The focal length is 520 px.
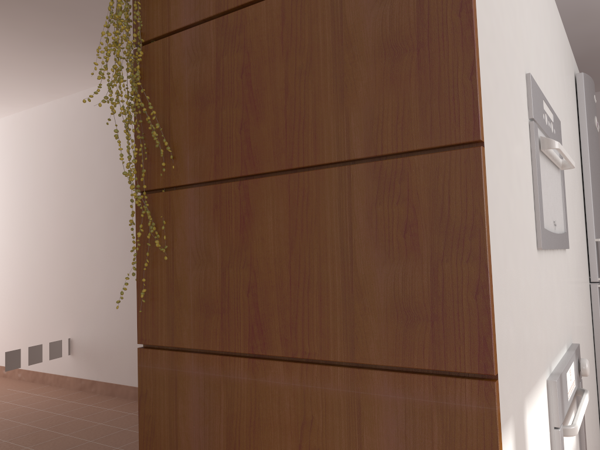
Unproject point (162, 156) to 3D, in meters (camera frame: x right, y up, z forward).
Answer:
(-0.35, 0.17, 1.33)

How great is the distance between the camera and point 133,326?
3936 millimetres

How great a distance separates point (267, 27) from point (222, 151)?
0.97ft

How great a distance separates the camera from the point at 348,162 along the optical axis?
106 centimetres

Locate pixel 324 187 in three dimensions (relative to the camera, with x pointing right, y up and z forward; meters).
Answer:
(0.05, 0.08, 1.07)

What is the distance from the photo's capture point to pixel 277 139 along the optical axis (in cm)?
113

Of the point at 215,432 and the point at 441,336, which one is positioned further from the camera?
the point at 215,432

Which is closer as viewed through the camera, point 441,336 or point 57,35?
point 441,336

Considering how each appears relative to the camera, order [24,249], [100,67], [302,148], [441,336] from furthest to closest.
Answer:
[24,249] → [100,67] → [302,148] → [441,336]

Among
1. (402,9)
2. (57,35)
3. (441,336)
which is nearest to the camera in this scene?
(441,336)

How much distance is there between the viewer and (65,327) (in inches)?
174

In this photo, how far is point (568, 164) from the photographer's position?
174cm

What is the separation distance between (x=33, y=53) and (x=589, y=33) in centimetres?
385

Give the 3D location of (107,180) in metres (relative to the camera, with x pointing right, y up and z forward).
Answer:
(-1.54, 0.36, 4.17)

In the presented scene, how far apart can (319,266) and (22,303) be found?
4576mm

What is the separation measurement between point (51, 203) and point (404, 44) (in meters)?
4.32

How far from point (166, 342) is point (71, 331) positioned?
3.50 metres

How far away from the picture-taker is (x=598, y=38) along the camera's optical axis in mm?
3694

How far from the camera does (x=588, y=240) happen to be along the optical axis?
2.56 metres

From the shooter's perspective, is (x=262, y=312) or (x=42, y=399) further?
(x=42, y=399)

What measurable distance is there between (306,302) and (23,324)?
14.9 feet

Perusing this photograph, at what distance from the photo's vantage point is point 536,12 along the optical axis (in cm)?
159

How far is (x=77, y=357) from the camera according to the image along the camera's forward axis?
4301 millimetres
